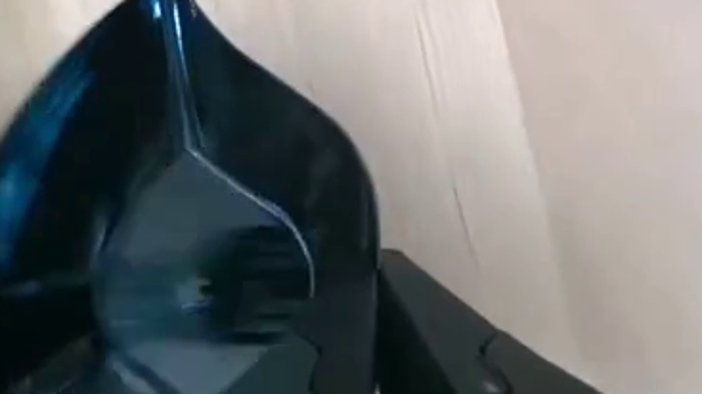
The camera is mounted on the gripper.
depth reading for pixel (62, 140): 106 millimeters
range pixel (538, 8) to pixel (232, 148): 63 millimeters
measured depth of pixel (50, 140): 106 millimeters
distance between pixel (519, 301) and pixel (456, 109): 39 millimeters
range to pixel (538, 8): 121 millimeters
